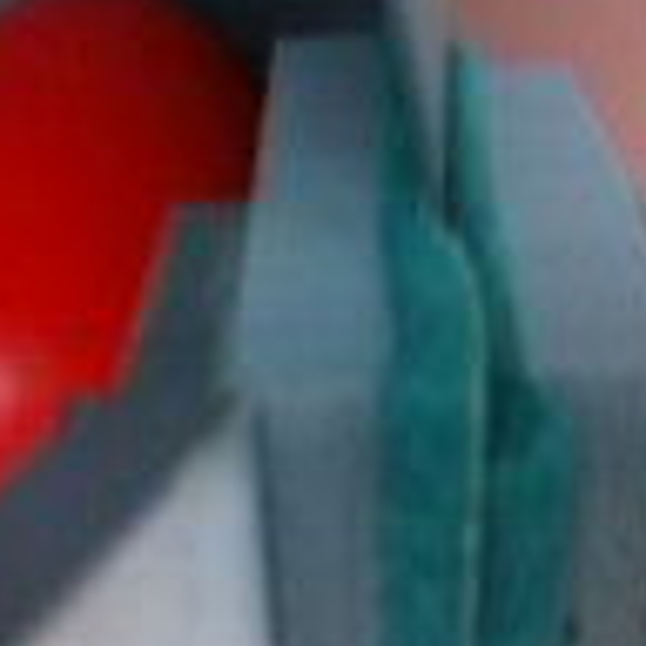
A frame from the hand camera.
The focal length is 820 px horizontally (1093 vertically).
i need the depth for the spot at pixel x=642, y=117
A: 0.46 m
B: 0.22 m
B
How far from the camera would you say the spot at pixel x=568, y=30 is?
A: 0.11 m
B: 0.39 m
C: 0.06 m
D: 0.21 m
D
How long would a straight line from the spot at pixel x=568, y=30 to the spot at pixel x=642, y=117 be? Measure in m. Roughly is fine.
0.03 m.
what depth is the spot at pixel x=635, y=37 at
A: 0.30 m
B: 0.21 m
B
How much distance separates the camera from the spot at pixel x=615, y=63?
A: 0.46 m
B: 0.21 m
B
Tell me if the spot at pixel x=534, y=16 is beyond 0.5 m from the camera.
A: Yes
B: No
B
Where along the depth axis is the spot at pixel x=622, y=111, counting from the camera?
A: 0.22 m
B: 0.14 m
A
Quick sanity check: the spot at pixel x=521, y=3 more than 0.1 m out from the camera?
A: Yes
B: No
A
